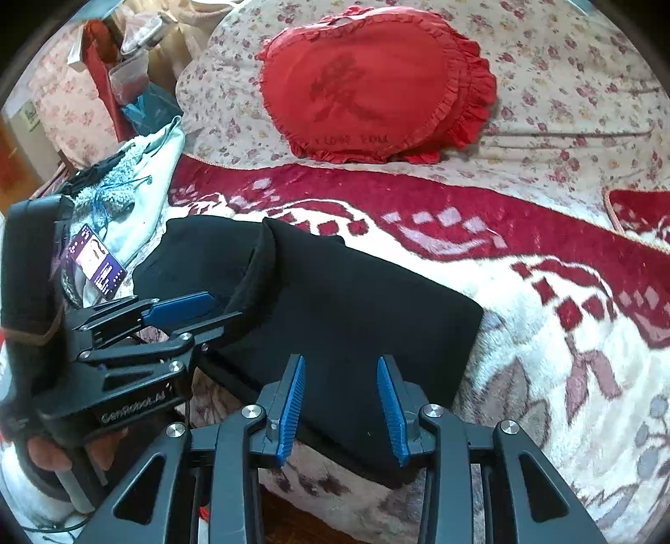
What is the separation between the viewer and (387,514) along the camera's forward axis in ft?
0.425

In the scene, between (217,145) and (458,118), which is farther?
(217,145)

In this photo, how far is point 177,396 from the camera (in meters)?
0.093

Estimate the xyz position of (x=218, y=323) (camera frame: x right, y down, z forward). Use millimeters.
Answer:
(-71, 16, 143)

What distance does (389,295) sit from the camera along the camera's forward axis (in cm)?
15.7

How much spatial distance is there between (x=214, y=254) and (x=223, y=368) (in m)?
0.128

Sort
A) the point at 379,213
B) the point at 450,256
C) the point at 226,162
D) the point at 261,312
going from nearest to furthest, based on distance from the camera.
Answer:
the point at 261,312, the point at 450,256, the point at 379,213, the point at 226,162

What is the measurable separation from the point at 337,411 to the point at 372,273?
0.088m

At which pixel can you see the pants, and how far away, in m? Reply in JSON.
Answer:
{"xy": [360, 309], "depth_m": 0.157}

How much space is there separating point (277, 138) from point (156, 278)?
0.447m

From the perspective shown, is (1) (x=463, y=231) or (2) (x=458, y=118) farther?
(2) (x=458, y=118)

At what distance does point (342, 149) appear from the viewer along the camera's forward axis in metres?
0.394

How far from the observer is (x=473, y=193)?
0.244 metres

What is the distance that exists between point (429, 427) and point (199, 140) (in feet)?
2.571

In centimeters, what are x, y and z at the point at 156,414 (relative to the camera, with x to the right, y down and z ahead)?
(-7.9, 5.1, 8.3)

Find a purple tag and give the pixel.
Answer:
(100, 263)

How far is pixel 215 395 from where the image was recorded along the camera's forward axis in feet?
0.681

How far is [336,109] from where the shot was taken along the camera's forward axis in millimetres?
337

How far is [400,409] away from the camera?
8.0 cm
